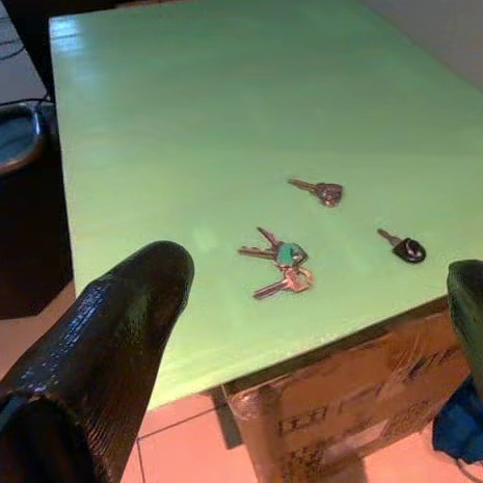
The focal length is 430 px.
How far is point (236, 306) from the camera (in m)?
0.309
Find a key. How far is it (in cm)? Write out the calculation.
Position in the image: (410, 249)
Endpoints: (381, 236), (425, 258)
Span in the image = √((425 - 381)² + (258 - 236)²) = 49 px
True span ≈ 3.8 cm
Distance from the camera = focal length × true span / span in the image = 430 × 3.8 / 49 = 33.3 cm
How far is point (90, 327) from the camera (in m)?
0.066
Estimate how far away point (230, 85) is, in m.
0.503
